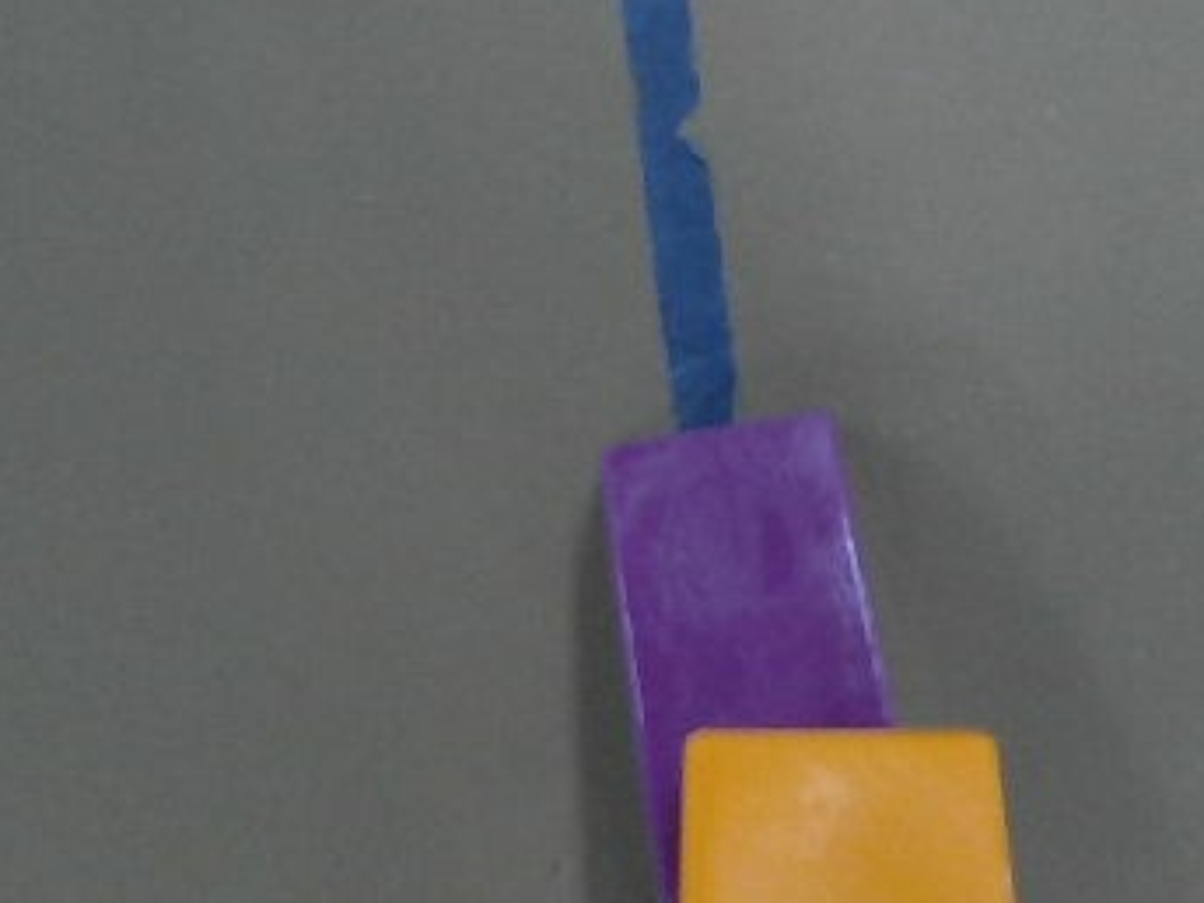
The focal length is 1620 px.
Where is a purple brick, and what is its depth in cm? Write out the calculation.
Pixel: (750, 628)
Endpoints: (630, 680), (876, 645)
Size in pixels = sqrt((876 - 630)**2 + (680 - 645)**2) = 248 px
Actual size ~ 3.0 cm
Distance from the camera = focal length * actual size / size in pixels = 1620 * 3.0 / 248 = 19.6 cm
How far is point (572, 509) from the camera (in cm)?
22.9
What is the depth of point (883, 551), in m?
0.23
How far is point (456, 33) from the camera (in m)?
0.24
